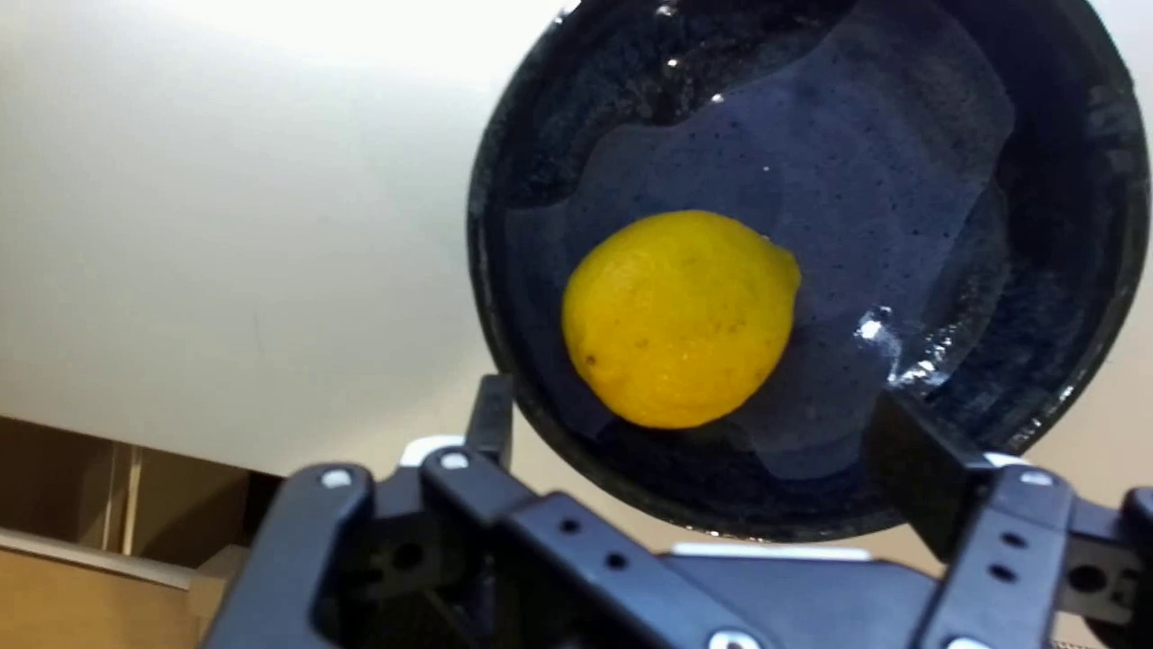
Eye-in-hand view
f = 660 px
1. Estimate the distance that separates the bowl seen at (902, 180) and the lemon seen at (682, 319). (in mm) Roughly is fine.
106 millimeters.
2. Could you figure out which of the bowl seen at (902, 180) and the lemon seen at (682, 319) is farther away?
The bowl.
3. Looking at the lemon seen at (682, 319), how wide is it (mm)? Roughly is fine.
65 millimeters.
